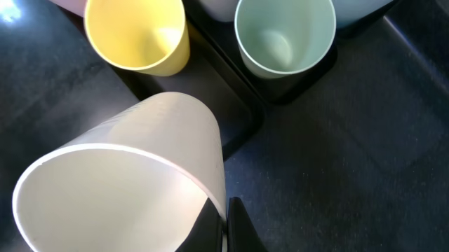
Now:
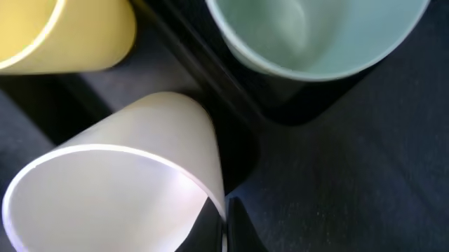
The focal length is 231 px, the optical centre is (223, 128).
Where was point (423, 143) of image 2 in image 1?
[372, 125]
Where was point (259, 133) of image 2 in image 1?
[264, 117]
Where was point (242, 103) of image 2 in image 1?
[252, 98]
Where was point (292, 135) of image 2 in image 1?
[285, 119]
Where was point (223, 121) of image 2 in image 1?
[241, 109]
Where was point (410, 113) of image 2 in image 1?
[361, 105]
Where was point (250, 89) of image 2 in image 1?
[258, 89]
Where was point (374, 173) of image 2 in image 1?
[341, 145]
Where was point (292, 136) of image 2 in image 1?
[285, 120]
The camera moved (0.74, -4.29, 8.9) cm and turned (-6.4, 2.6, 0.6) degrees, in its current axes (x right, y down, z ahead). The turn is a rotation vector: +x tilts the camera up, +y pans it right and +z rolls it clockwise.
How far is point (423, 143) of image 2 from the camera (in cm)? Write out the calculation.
In image 1: (372, 125)
Lens distortion: small
With the camera's turn undone = (372, 125) rotated by (6.4, -2.6, -0.6) degrees = (358, 98)
Disparity in x = 358 - 423 = -65 px
Pixels from centre = 358 - 223 = 135 px
Depth = (focal length · move right - pixels from centre · move ahead) / disparity = (231 · 0.74 - 135 · 8.9) / (-65) = (170.94 - 1201.5) / (-65) = -1030.56 / (-65) = 15.9 cm
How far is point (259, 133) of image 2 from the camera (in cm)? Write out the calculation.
In image 1: (264, 117)
Lens distortion: small
With the camera's turn undone = (264, 117) rotated by (6.4, -2.6, -0.6) degrees = (253, 91)
Disparity in y = 91 - 133 = -42 px
Pixels from centre = 91 - 128 = -37 px
Depth = (focal length · move down - pixels from centre · move ahead) / disparity = (231 · (-4.29) - (-37) · 8.9) / (-42) = (-990.99 - (-329.3)) / (-42) = -661.69 / (-42) = 15.8 cm
